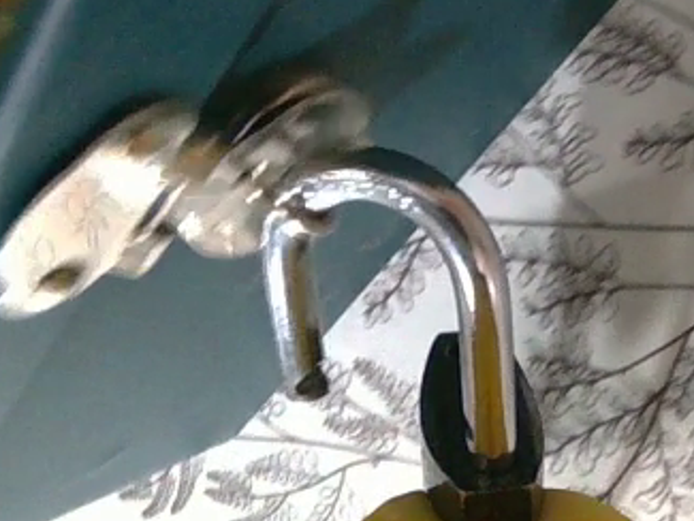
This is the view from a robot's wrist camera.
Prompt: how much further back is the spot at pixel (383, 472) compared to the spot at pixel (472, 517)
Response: Roughly 2.2 inches

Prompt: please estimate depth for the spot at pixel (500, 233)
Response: Roughly 4.6 inches

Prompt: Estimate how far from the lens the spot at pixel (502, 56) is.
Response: Roughly 3.9 inches

